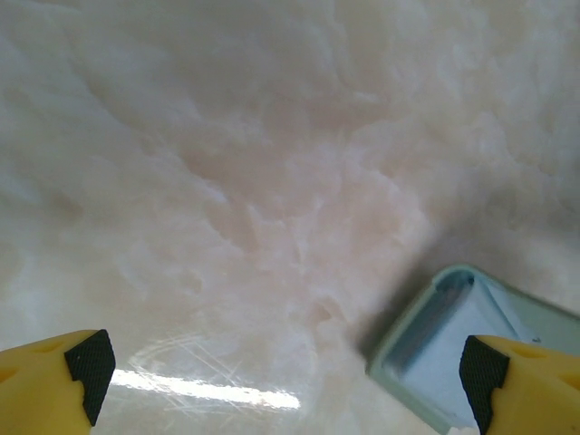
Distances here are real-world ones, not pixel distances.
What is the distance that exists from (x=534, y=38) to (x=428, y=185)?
0.379ft

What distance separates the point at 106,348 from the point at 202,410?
86 millimetres

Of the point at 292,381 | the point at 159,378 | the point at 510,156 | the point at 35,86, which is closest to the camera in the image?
the point at 35,86

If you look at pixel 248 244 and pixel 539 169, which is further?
pixel 539 169

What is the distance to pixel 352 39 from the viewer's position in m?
0.163

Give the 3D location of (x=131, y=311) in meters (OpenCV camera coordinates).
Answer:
(-0.060, 0.036, 0.141)

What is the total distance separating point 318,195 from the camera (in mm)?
168

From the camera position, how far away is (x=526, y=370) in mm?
71

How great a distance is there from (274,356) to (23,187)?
0.125 metres

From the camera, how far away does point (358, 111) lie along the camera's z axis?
170 millimetres

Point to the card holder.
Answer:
(450, 333)

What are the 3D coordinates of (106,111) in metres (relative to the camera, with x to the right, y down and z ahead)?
(-0.064, -0.039, 0.127)

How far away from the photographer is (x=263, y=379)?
0.558 ft

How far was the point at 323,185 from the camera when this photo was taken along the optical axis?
16.8cm

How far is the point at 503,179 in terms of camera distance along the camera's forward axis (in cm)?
21.9

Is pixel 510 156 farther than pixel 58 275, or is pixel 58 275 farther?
pixel 510 156

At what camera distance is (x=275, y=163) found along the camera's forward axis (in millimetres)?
157

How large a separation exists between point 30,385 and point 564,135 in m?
0.304
